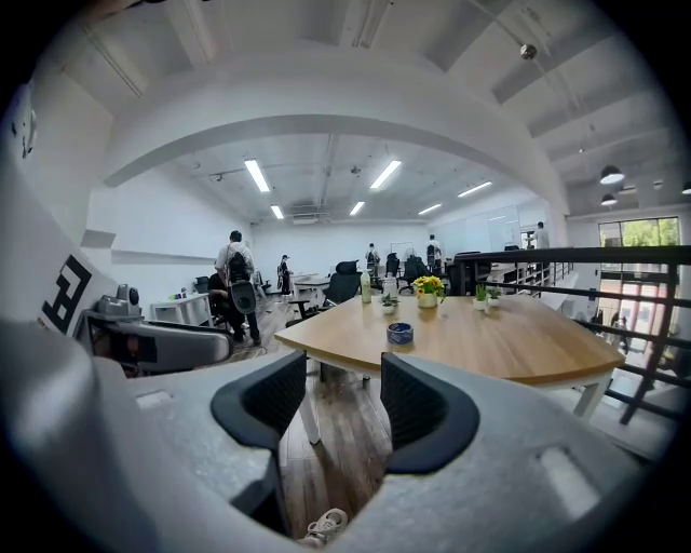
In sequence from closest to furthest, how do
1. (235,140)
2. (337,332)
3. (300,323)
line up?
(337,332)
(300,323)
(235,140)

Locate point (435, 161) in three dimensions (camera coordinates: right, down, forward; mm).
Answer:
(2446, -2983, 3445)

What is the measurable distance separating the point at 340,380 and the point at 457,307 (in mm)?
1151

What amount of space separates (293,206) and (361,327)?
19.494 feet

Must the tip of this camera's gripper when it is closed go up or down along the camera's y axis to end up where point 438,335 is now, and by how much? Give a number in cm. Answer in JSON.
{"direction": "down", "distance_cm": 16.1}

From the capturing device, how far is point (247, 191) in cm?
407.4

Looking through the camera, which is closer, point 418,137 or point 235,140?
point 235,140

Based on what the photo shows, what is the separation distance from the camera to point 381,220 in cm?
586.8

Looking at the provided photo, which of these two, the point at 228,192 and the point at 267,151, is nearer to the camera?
the point at 267,151

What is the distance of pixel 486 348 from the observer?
0.362 meters

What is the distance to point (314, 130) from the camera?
1074 millimetres

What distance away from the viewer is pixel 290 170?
3.523 metres

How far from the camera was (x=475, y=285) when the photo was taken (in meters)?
1.172

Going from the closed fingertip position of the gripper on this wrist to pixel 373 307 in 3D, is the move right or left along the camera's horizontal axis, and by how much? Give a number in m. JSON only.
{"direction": "right", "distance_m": 0.190}

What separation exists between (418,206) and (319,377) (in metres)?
6.549

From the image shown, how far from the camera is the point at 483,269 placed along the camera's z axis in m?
1.493

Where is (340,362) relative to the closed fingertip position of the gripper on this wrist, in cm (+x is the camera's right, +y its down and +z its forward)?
(0.1, 22.4, 37.2)

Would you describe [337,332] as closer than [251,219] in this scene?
Yes

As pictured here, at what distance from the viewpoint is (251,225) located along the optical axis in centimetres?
585.7

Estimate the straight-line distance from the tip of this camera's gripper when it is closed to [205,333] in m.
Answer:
0.108

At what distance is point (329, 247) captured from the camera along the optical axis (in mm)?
5731

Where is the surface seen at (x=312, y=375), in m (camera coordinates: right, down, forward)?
(-0.291, 0.974, 1.420)

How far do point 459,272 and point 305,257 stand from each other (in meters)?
5.009

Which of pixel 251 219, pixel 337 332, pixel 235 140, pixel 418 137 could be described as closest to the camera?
pixel 337 332

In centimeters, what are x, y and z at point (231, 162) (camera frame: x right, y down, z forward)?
(-234.7, -237.4, 265.0)

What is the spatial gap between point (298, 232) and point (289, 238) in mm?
371

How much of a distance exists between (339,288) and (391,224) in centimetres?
489.4
